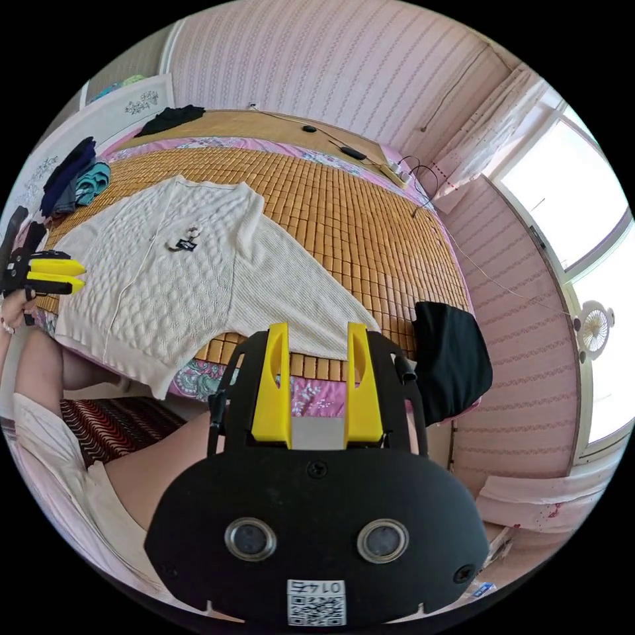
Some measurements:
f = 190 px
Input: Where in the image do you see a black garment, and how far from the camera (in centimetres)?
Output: (450, 357), 41 cm
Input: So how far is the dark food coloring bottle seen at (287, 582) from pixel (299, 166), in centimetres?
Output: This image doesn't seem to have a dark food coloring bottle in it.
